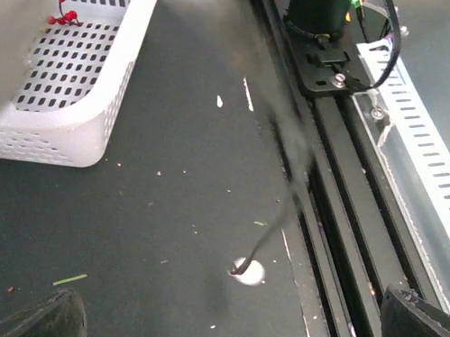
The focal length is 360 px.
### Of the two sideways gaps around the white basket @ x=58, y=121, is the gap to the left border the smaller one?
Yes.

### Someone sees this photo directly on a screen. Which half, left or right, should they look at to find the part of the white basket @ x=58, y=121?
Left.

